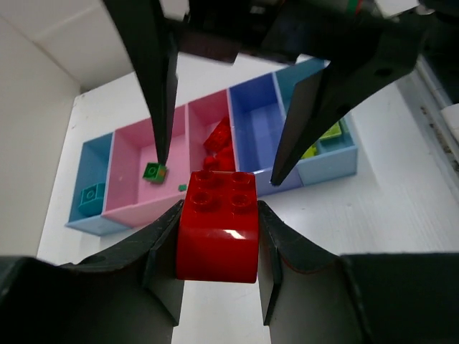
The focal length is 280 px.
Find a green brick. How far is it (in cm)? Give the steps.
Position in the image: (155, 171)
Edges: (145, 169), (165, 176)
Span in pixels = sqrt((165 - 145)^2 + (176 - 169)^2) = 21 px
True span ≈ 3.9 cm
Distance = focal length * true span / span in pixels = 280 * 3.9 / 21 = 52.0 cm
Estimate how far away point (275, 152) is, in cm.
44.2
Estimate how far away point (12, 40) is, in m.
0.62
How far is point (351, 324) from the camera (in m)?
0.04
